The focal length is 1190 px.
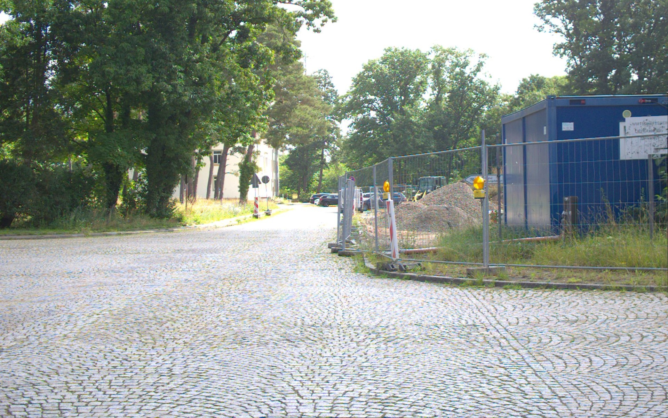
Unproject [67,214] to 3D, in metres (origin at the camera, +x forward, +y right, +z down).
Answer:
(52.69, -11.68, 0.44)

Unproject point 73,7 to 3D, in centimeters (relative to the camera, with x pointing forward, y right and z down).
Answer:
(5361, -1160, -880)

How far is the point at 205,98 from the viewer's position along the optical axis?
53.6 meters

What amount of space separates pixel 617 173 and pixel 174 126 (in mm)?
35614

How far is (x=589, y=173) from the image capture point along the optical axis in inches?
864

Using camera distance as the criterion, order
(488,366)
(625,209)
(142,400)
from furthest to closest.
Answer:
(625,209)
(488,366)
(142,400)

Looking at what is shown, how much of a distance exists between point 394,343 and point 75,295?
7.22 meters

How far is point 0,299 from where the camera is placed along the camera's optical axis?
1701cm

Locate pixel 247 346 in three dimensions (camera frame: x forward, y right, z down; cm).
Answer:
(1166, -83, 137)

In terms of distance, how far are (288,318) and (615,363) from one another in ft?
14.9

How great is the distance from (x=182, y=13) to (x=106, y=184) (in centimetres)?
880

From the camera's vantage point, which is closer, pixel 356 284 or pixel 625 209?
pixel 356 284

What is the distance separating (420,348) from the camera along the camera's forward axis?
37.1ft

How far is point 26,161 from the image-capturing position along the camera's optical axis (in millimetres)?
51182

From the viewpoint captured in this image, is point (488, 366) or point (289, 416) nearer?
point (289, 416)

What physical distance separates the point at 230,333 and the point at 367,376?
10.0 ft

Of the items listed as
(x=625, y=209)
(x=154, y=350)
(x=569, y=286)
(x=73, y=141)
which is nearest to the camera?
(x=154, y=350)

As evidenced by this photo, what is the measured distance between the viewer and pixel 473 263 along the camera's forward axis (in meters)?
21.8

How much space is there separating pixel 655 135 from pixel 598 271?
2.46 metres

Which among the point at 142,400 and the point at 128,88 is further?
the point at 128,88

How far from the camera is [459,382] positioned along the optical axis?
947cm

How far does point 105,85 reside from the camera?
57096mm

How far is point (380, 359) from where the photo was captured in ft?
34.5
